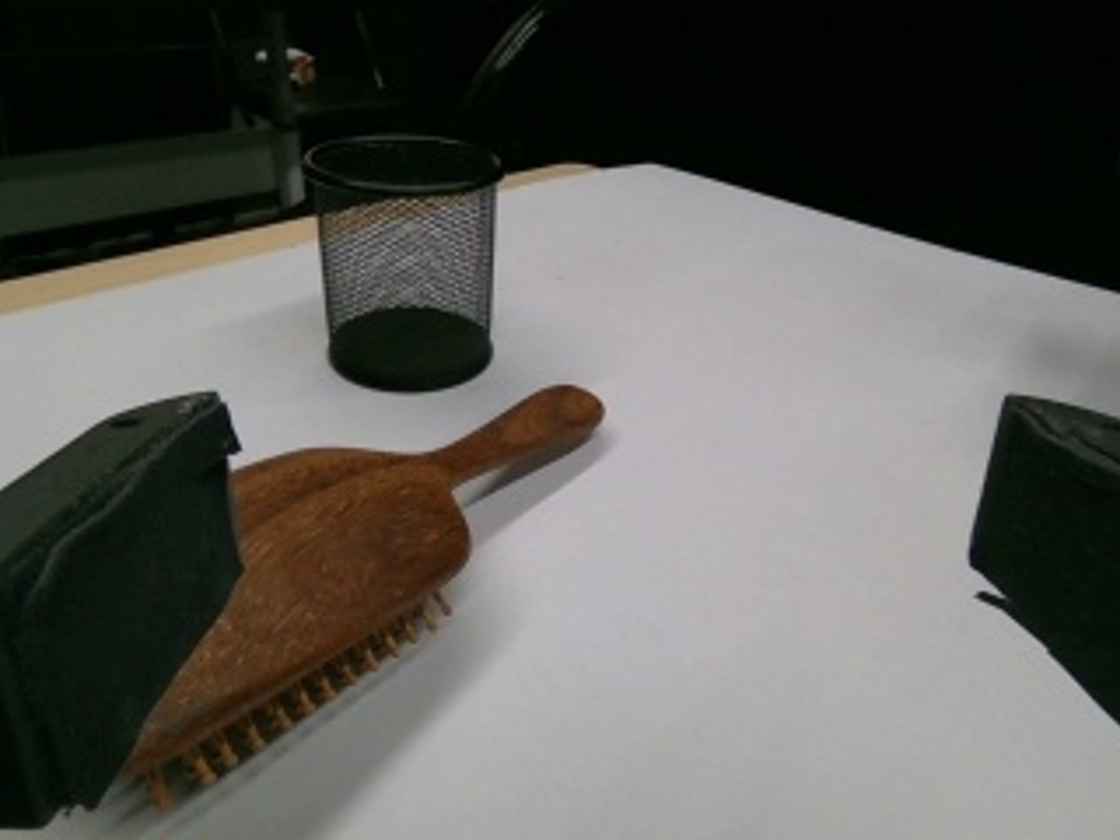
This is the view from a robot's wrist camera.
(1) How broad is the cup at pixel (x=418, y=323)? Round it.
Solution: 3 in
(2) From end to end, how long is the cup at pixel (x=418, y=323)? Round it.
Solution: 5 in
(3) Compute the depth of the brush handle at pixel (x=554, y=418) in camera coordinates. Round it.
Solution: 12 in
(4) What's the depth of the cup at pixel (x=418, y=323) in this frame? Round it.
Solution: 14 in
